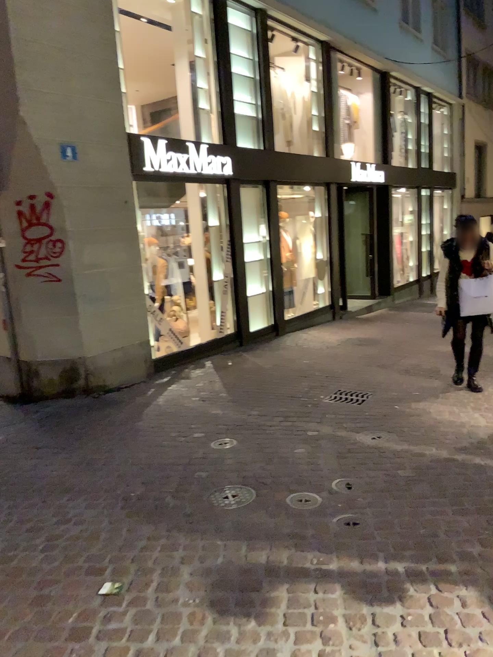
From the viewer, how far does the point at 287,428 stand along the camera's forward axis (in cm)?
445

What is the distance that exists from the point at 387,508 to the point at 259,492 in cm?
75

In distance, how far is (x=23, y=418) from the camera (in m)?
4.93

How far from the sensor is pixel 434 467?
3457mm

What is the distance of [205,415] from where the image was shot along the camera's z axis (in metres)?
4.88

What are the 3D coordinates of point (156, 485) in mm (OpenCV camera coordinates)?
(-560, 1035, 3453)

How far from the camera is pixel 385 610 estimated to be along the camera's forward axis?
2141 millimetres

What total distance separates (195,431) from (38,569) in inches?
78.9

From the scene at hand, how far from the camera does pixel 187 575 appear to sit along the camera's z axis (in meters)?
2.47

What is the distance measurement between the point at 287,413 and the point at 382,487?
5.54ft

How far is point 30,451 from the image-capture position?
13.5ft

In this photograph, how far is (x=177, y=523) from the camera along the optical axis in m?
2.95

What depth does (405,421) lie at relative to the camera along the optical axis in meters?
4.41

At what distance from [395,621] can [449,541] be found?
0.66 meters

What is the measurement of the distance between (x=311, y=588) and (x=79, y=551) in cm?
116

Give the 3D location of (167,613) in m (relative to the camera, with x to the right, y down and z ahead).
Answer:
(-0.32, 1.18, 2.21)

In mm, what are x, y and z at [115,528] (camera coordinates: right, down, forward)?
(-694, 1109, 2924)
